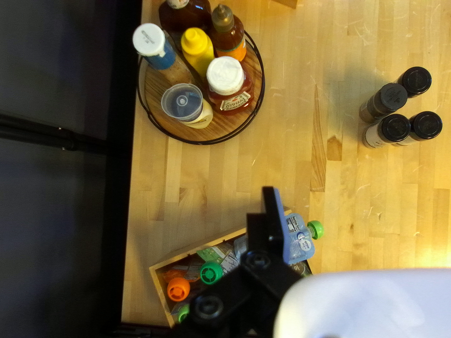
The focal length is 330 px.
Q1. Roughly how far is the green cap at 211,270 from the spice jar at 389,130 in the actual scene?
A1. 350 millimetres

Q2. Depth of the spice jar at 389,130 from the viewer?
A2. 517 millimetres

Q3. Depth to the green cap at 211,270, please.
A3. 491 millimetres

